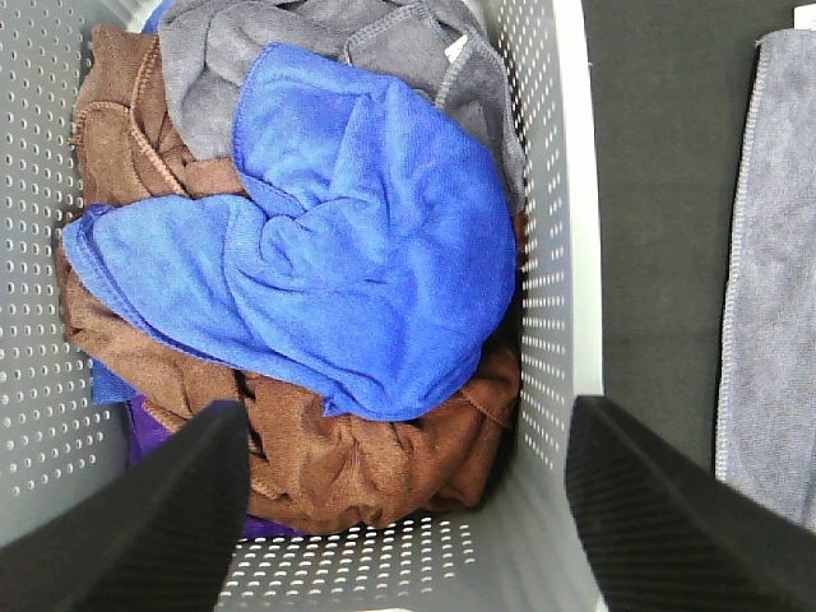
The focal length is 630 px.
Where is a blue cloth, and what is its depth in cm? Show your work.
Pixel: (355, 283)
Endpoints: (242, 368), (371, 73)
Size in the image = sqrt((371 - 242)**2 + (368 - 73)**2) = 322 px
Physical size ~ 17.0 cm
Depth = focal length * physical size / size in the image = 630 * 17.0 / 322 = 33.3 cm
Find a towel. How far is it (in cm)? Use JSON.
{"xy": [213, 38], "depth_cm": 33.1}
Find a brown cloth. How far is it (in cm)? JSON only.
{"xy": [327, 474], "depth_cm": 32.7}
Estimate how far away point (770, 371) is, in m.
0.389
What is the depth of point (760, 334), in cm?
39.0
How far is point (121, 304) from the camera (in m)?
0.328
